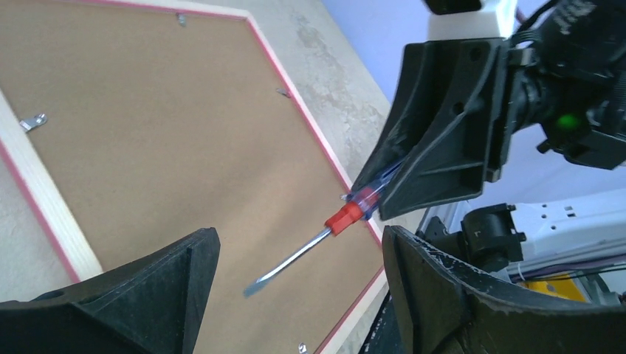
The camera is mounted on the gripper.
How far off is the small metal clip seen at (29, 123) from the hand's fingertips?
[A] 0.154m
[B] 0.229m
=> [B]
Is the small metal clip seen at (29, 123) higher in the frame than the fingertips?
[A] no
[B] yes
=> [B]
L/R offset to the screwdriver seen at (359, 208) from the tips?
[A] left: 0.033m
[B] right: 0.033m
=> [B]
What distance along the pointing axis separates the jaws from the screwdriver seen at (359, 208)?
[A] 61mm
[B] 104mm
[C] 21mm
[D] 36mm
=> [D]
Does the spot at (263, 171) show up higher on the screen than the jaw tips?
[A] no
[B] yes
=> [B]
